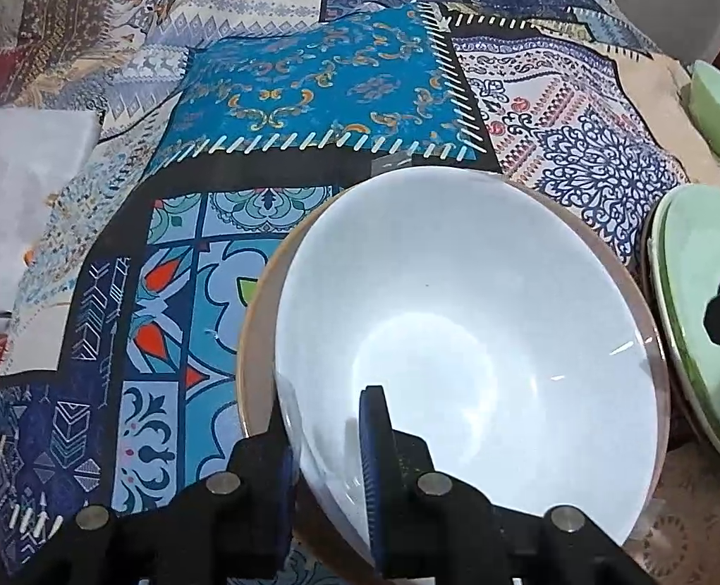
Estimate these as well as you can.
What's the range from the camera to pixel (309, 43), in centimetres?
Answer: 28
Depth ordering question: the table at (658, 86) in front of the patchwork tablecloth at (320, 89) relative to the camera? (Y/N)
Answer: N
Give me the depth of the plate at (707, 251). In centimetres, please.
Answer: 21
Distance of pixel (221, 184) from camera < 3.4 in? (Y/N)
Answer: N
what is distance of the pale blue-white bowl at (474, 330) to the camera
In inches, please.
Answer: 6
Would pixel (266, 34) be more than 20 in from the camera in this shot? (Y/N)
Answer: N
